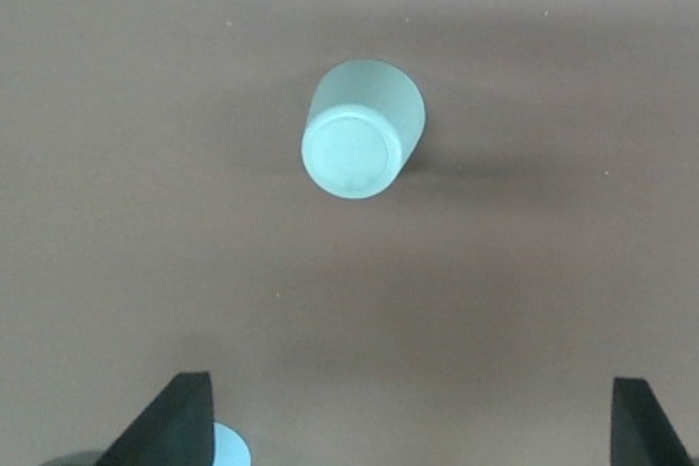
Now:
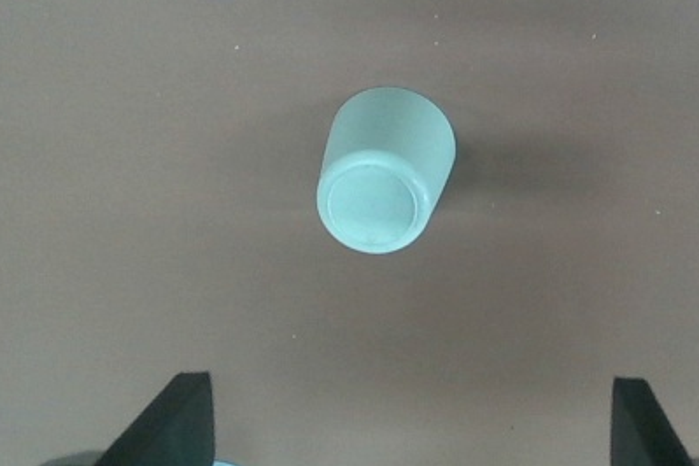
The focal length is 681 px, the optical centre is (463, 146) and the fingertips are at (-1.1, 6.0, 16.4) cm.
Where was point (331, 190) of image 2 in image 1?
[315, 140]
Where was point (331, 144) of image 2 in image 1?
[316, 104]
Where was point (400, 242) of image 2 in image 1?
[375, 187]
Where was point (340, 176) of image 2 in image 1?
[323, 127]
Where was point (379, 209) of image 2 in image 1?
[357, 156]
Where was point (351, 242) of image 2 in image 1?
[331, 187]
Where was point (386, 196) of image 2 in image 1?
[364, 145]
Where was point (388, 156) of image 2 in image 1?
[366, 110]
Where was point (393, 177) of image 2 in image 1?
[370, 128]
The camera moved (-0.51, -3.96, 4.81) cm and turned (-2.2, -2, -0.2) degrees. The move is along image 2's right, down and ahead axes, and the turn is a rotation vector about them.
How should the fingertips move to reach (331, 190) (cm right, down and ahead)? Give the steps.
Match in image 1: (315, 140)
Lens distortion: small
Corrected for the turn = (315, 140) rotated by (2.2, 2, 0.2) degrees = (340, 113)
Shift in y = 113 − 190 = -77 px
Pixels from centre = 113 − 146 = -33 px
Depth = (focal length × move down − pixels from centre × move ahead) / shift = (681 × (-3.96) − (-33) × 4.81) / (-77) = (-2696.76 − (-158.73)) / (-77) = -2538.03 / (-77) = 33.0 cm
Right of the camera = (x − centre x) × depth / focal length = (331 − 463) × 33.0 / 681 = -6.4 cm
Down from the camera = (y − centre y) × depth / focal length = (190 − 146) × 33.0 / 681 = 2.1 cm
Offset = (right, down, depth) − fingertips = (-6.4, 2.1, 33.0) − (-1.1, 6.0, 16.4) = (-5.3, -3.9, 16.6) cm
Would closing now pinch that exact spot? no
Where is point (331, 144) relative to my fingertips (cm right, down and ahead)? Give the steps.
Match in image 1: (316, 104)
Lens distortion: small
Corrected for the turn = (316, 104) rotated by (2.2, 2, 0.2) degrees = (340, 78)
Shift in y = 78 − 144 = -66 px
Pixels from centre = 78 − 146 = -68 px
Depth = (focal length × move down − pixels from centre × move ahead) / shift = (681 × (-3.96) − (-68) × 4.81) / (-66) = (-2696.76 − (-327.08)) / (-66) = -2369.68 / (-66) = 35.9 cm
Right of the camera = (x − centre x) × depth / focal length = (331 − 463) × 35.9 / 681 = -7.0 cm
Down from the camera = (y − centre y) × depth / focal length = (144 − 146) × 35.9 / 681 = -0.1 cm
Offset = (right, down, depth) − fingertips = (-7.0, -0.1, 35.9) − (-1.1, 6.0, 16.4) = (-5.9, -6.1, 19.5) cm
Would closing now pinch that exact spot? no
